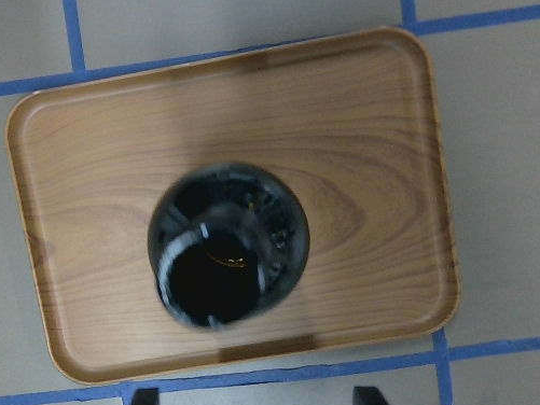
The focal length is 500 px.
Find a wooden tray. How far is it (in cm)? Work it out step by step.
Pixel: (332, 113)
Edges: (28, 244), (443, 174)
Size in the image = sqrt((443 - 28)^2 + (244 - 174)^2) = 421 px
True size: about 31.4 cm
Distance from the camera = focal length * true size / size in the image = 500 * 31.4 / 421 = 37.3 cm
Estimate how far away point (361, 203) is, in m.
0.37
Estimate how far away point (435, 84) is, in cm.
36.1
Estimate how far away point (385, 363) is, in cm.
38.2
